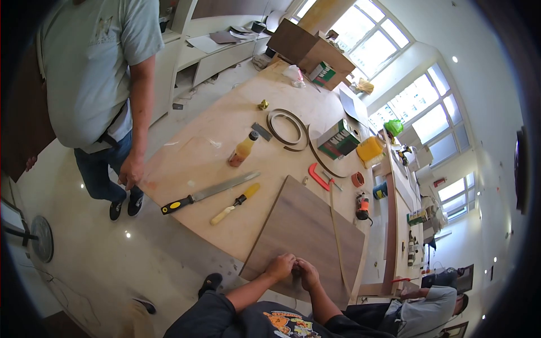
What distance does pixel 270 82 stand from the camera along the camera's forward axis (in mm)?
1104

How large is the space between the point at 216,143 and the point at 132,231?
0.988 m

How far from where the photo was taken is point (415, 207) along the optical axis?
5.381 feet

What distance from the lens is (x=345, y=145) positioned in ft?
3.007

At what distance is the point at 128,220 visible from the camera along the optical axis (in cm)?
96.9

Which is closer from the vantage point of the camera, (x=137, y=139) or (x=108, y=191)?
(x=137, y=139)

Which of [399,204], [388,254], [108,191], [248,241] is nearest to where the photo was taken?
[248,241]

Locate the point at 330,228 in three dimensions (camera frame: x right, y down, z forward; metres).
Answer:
(0.313, 0.277, 0.755)

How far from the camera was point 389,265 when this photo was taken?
1068mm

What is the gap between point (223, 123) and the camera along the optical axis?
0.761 metres

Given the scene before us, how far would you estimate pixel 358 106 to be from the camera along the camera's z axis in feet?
6.156

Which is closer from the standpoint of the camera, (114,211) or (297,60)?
(114,211)

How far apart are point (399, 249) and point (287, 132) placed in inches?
53.12

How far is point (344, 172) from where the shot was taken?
1027mm

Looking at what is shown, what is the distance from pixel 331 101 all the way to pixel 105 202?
85.02 inches

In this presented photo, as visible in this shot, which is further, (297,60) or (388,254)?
(297,60)

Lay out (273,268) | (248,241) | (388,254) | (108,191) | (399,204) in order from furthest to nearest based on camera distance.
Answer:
(399,204) > (388,254) > (108,191) > (248,241) > (273,268)

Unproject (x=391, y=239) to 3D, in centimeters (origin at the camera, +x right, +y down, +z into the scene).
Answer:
(120.7, 65.9, 122.7)

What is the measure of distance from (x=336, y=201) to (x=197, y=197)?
2.342 feet

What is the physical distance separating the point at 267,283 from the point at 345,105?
5.947 ft

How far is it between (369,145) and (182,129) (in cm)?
128.8

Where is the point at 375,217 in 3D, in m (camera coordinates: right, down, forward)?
(1.964, 0.832, 2.541)

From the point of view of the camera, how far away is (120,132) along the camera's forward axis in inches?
16.96
